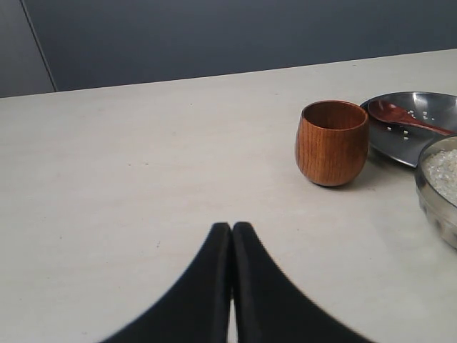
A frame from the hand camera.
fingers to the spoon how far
426 mm
